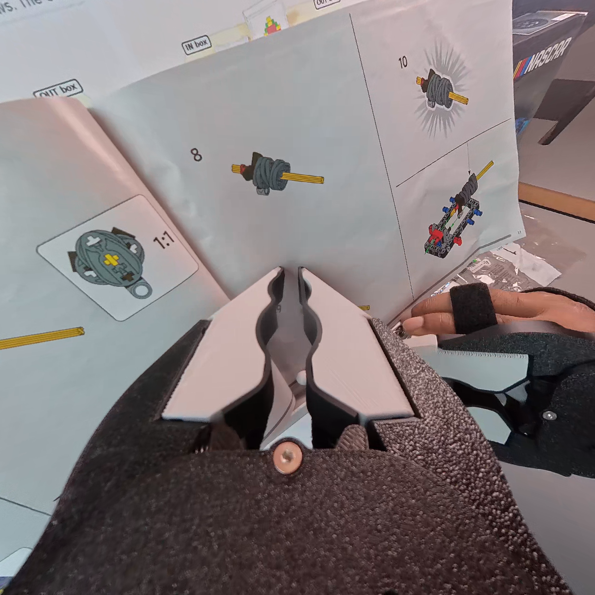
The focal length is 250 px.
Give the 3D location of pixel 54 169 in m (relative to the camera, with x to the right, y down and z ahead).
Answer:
(-0.079, -0.041, 0.081)

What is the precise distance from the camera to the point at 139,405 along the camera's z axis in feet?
0.215

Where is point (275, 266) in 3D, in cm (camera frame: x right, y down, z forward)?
(-1.3, -1.8, 14.6)

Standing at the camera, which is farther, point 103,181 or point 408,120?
point 408,120

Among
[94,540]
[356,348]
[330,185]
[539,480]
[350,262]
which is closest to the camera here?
[94,540]

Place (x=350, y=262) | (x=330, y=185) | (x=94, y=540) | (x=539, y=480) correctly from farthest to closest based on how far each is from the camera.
(x=539, y=480), (x=350, y=262), (x=330, y=185), (x=94, y=540)

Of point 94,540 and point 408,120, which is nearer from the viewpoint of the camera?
point 94,540

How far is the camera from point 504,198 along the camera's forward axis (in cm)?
21.9

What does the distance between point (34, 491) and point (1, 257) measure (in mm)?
106

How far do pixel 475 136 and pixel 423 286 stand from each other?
0.385ft

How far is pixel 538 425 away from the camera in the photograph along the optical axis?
5.33 inches

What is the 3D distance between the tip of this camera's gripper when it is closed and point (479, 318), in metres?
0.116

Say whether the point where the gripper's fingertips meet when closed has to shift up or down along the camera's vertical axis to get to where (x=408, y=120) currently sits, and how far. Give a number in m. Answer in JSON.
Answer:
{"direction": "up", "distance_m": 0.098}

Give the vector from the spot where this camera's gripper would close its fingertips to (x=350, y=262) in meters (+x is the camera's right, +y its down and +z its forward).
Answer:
(0.036, -0.009, 0.016)

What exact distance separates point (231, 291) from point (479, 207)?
0.712ft

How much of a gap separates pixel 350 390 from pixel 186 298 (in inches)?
3.49

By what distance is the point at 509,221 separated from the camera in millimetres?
228

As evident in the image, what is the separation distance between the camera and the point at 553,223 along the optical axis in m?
0.446

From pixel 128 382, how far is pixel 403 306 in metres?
0.189

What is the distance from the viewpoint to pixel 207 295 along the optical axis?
0.127 meters

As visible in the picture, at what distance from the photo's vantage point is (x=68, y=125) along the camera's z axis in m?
0.084

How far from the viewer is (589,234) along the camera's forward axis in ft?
1.387

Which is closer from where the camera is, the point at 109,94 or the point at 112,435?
the point at 112,435

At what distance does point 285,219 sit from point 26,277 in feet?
0.358

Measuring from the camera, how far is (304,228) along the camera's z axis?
0.485 ft

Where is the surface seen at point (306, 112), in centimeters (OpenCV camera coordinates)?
(0.4, -9.7, 13.1)

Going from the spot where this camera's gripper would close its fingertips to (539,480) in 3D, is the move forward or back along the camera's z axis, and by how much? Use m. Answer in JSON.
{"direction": "forward", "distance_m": 0.109}
